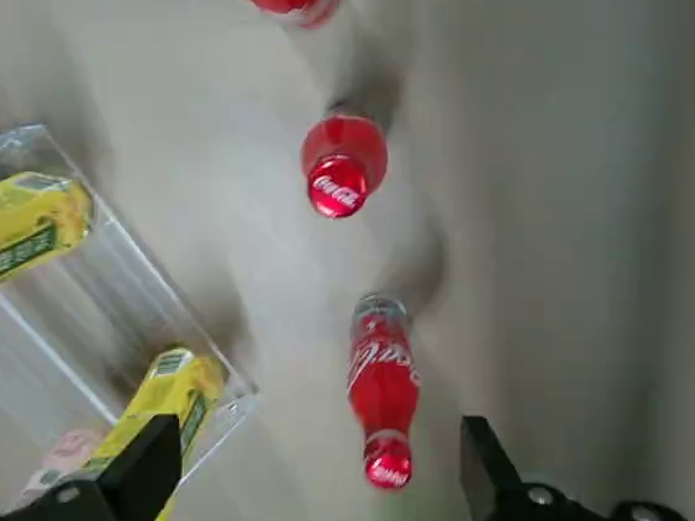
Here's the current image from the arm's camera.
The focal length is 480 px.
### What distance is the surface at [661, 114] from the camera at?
roughly 37.0 cm

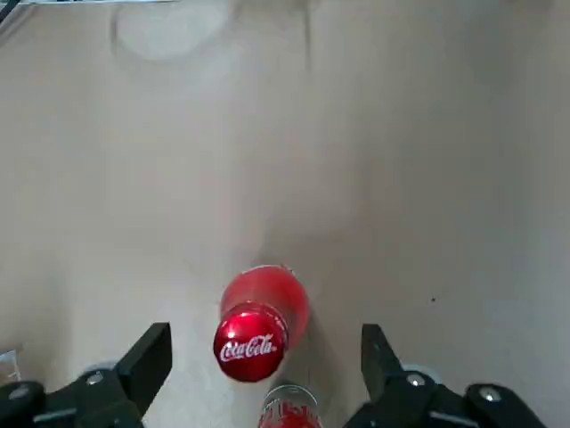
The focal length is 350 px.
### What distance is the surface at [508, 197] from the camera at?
roughly 31.5 cm

